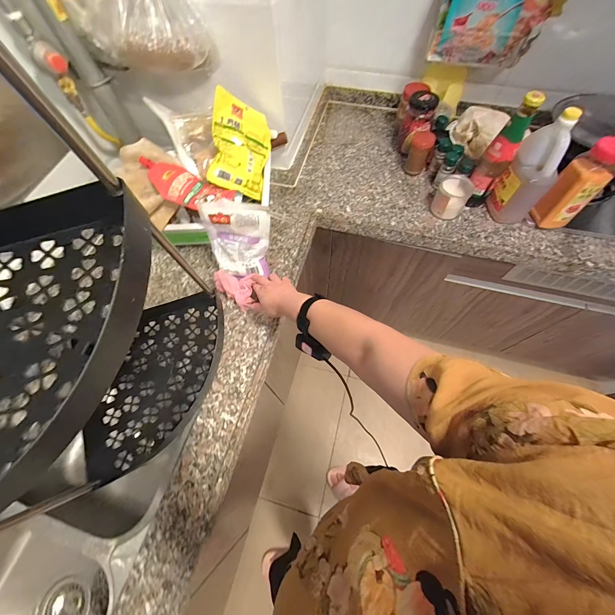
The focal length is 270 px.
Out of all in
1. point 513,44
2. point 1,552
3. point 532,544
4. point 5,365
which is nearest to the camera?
point 532,544

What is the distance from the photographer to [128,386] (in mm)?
494

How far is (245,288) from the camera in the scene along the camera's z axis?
648 millimetres

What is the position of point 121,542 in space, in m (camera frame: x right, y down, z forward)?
(-0.339, 0.428, 0.498)

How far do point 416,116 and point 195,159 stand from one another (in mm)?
654

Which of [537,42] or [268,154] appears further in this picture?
[537,42]

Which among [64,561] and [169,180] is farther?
[64,561]

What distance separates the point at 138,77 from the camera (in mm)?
759

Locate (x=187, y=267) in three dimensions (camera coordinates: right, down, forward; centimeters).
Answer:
(-17.3, -5.8, 39.4)

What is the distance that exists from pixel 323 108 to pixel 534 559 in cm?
130.1

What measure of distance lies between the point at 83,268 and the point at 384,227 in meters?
0.709

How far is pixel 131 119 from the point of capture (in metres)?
0.812

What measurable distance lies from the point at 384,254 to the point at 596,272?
56.0 centimetres

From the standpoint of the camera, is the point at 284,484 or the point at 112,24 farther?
the point at 284,484

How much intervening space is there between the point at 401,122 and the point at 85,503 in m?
1.340

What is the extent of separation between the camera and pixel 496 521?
0.542 feet

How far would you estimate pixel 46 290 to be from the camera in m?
0.259

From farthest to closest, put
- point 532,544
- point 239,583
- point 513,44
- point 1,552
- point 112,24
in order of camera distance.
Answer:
1. point 239,583
2. point 513,44
3. point 1,552
4. point 112,24
5. point 532,544

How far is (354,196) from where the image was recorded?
85.1 cm

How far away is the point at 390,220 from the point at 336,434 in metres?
1.039

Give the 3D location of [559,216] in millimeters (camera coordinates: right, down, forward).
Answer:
(705, -255, 766)

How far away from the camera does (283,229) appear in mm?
791

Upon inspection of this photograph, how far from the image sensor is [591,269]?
2.365 feet
